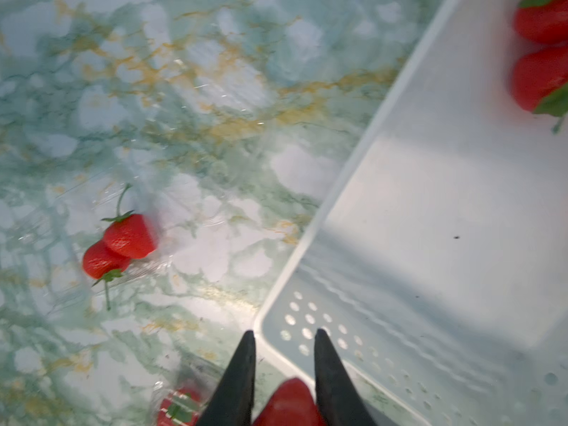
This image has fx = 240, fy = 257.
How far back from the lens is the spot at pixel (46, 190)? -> It's about 25 cm away.
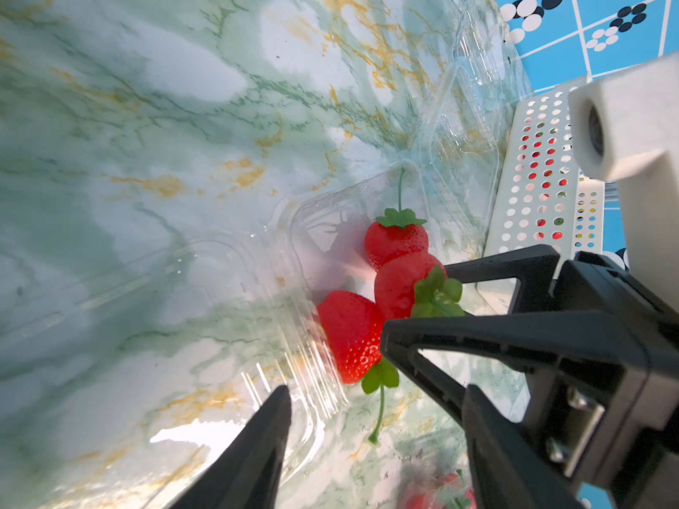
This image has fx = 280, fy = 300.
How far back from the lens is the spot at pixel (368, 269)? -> It's about 19 cm away.
